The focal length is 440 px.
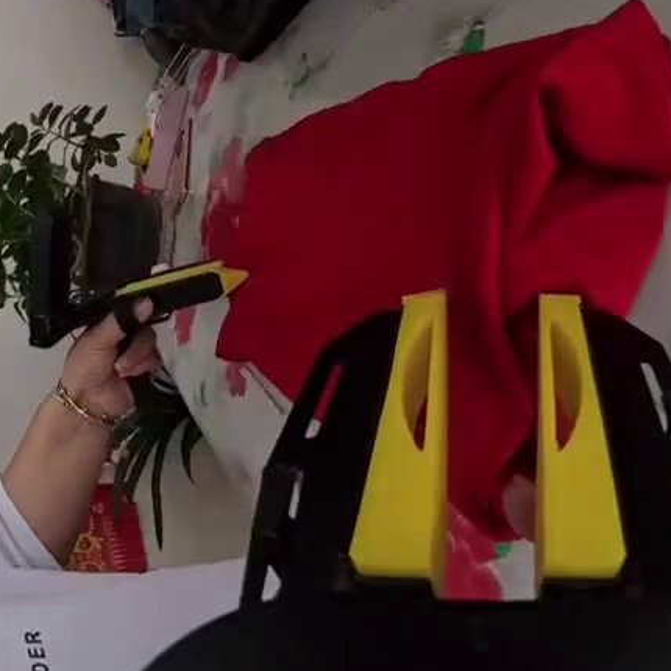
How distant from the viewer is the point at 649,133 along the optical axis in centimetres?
10.8

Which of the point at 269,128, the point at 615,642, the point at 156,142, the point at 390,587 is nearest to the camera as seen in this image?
the point at 615,642

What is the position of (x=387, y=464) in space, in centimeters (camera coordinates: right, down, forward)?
(0.9, 2.3, 7.7)

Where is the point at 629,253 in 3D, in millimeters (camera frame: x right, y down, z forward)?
(97, -27, 121)

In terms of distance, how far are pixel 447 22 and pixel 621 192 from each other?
18.7cm

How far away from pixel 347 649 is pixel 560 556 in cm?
3.3

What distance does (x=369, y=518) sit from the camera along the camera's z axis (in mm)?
69

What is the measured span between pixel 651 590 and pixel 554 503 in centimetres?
2.1

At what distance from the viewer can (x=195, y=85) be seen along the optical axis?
2.640 feet

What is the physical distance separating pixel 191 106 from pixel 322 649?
3.126ft

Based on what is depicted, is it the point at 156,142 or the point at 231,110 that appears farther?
the point at 156,142

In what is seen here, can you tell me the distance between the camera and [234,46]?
47.1 centimetres

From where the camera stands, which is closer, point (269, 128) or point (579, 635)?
point (579, 635)

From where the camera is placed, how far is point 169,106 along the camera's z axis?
880 millimetres

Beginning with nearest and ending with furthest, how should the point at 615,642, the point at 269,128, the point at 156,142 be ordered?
the point at 615,642, the point at 269,128, the point at 156,142

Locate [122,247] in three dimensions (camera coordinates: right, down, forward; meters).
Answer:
(-0.402, -0.152, 0.780)

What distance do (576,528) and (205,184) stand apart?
0.682 m

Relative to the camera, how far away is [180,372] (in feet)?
2.326

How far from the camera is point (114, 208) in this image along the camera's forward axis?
760mm

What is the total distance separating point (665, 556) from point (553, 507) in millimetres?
20

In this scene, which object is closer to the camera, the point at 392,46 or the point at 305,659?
the point at 305,659

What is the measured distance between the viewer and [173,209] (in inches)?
31.64

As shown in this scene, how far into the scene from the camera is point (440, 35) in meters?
0.232
